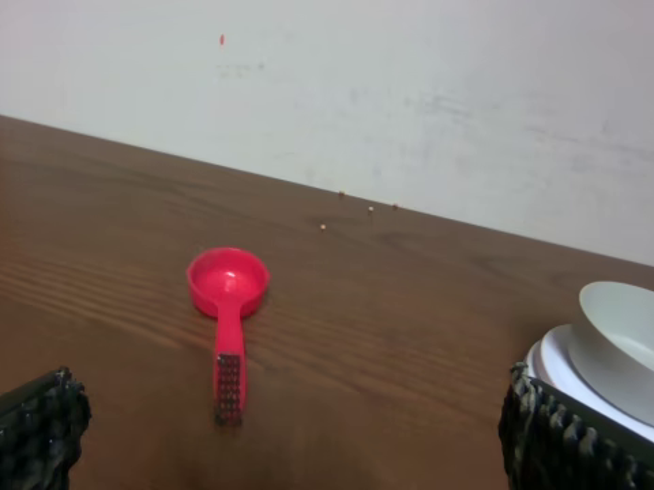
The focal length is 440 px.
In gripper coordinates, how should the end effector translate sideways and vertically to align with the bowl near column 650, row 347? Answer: Right by 282 mm, down by 155 mm.
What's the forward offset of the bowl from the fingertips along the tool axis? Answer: About 208 mm.
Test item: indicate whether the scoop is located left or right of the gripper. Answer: Left.
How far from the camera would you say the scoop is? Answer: About 382 mm.
